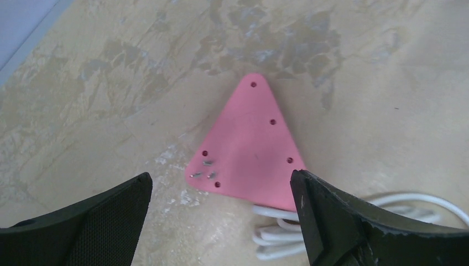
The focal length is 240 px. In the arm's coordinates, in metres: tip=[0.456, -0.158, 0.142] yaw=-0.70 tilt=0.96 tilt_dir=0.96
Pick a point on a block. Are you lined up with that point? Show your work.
Block: at (249, 144)
Where the gripper would land if lowered vertically: (240, 169)
Offset right in the image ≈ 0.009 m
Offset up in the image ≈ 0.026 m
Image right, in the arm's axes = (cos(yaw), sin(yaw)) = (cos(-0.70), sin(-0.70)) = (0.765, -0.644)
Image up, in the arm's axes = (-sin(yaw), cos(yaw)) = (0.644, 0.765)
Move = offset right × image right + offset up × image up = 0.009 × (0.765, -0.644) + 0.026 × (0.644, 0.765) = (0.024, 0.014) m
New position = tip + move = (0.456, -0.158) + (0.024, 0.014) = (0.480, -0.144) m
Distance to move = √(0.024² + 0.014²) = 0.028 m
Lined up (within 0.02 m)? 0.028 ≥ 0.02, so no
